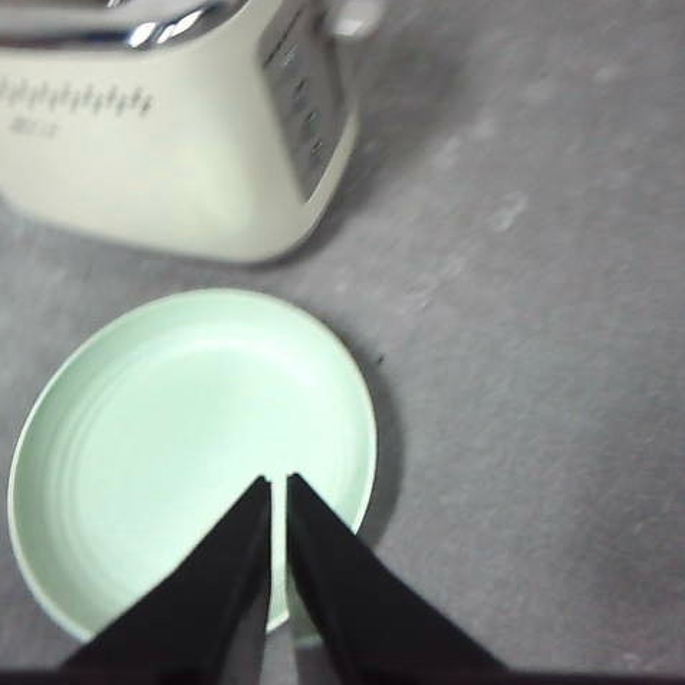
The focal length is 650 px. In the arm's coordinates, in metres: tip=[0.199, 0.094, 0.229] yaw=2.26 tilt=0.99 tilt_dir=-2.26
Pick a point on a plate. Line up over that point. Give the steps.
Plate: at (187, 440)
Where the gripper would land: (402, 658)
Error right in the image ≈ -0.107 m
Error up in the image ≈ 0.111 m
Image right, in the arm's axes = (cos(yaw), sin(yaw)) = (cos(2.26), sin(2.26)) = (-0.636, 0.772)
Image up, in the arm's axes = (-sin(yaw), cos(yaw)) = (-0.772, -0.636)
Move = error right × image right + error up × image up = -0.107 × (-0.636, 0.772) + 0.111 × (-0.772, -0.636) = (-0.018, -0.153) m
New position = tip + move = (0.199, 0.094) + (-0.018, -0.153) = (0.181, -0.059) m
Distance to move = √((-0.018)² + (-0.153)²) = 0.154 m
Lined up to begin with (within 0.02 m)? 0.154 ≥ 0.02, so no
